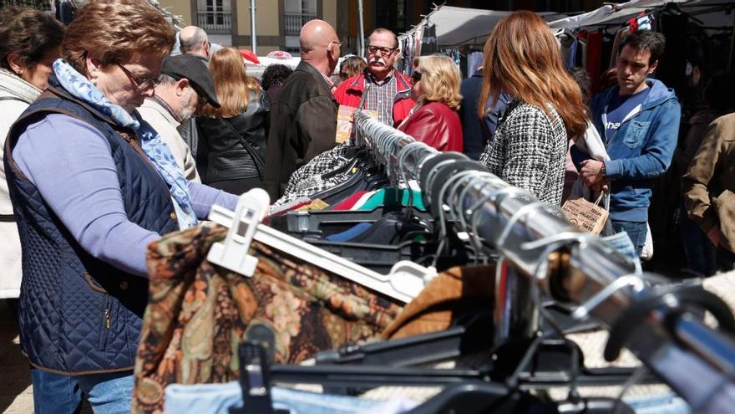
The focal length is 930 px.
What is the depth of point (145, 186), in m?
1.920
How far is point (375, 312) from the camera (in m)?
1.521
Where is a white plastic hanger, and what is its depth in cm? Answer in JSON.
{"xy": [317, 257], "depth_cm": 150.1}
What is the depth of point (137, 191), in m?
1.895
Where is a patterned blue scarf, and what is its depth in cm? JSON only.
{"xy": [142, 130], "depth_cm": 204.3}
